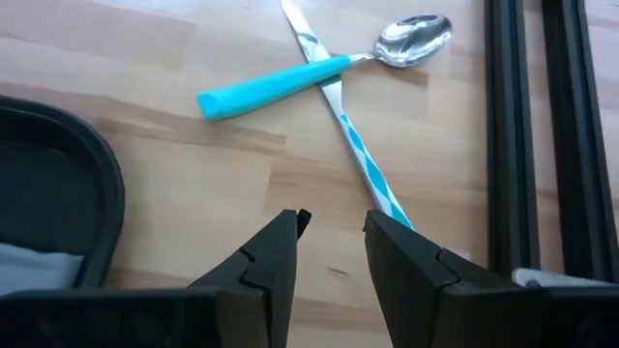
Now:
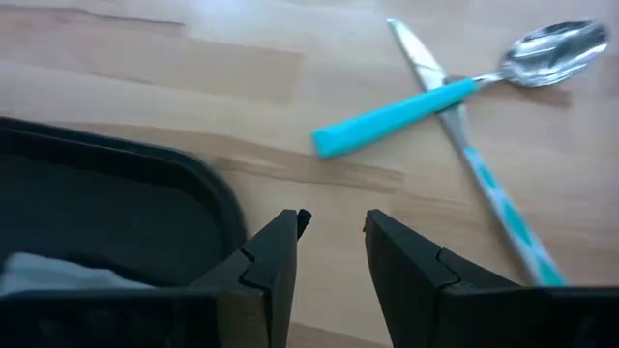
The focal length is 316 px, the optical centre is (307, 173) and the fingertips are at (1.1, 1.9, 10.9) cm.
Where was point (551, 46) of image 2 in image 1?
[408, 34]
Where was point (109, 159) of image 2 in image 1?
out of view
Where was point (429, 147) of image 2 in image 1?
[310, 114]
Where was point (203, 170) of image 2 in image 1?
[85, 132]
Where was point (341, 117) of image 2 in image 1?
[228, 83]
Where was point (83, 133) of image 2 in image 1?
out of view
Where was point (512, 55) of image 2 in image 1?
[382, 39]
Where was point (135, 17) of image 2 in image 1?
out of view
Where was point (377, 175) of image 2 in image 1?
[260, 138]
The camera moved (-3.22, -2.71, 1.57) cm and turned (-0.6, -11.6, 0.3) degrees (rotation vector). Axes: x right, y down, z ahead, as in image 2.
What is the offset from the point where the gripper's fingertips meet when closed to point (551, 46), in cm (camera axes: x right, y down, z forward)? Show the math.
In image 1: (408, 34)
Lens distortion: small
With the camera's turn undone = (408, 34) rotated by (0.6, 11.6, -0.3) degrees = (484, 16)
Disparity in x = 484 − 551 = -67 px
Pixels from centre = 484 − 307 = 177 px
Depth = (focal length × move right − pixels from centre × move ahead) / disparity = (316 × (-3.22) − 177 × 1.57) / (-67) = (-1017.52 − 277.89) / (-67) = -1295.41 / (-67) = 19.3 cm
Right of the camera ≈ 15.2 cm
Down from the camera ≈ -7.9 cm
Offset = (right, down, depth) − fingertips = (15.2, -7.9, 19.3) − (1.1, 1.9, 10.9) = (14.1, -9.8, 8.4) cm
Would closing now pinch that exact spot? no
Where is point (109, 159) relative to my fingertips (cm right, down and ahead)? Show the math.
In image 1: out of view, so can't triangulate
Estimated depth ≈ 20.7 cm
Right of the camera ≈ -13.1 cm
Down from the camera ≈ -1.0 cm
Offset = (right, down, depth) − fingertips = (-13.1, -1.0, 20.7) − (1.1, 1.9, 10.9) = (-14.2, -2.9, 9.8) cm
Would closing now pinch that exact spot? no
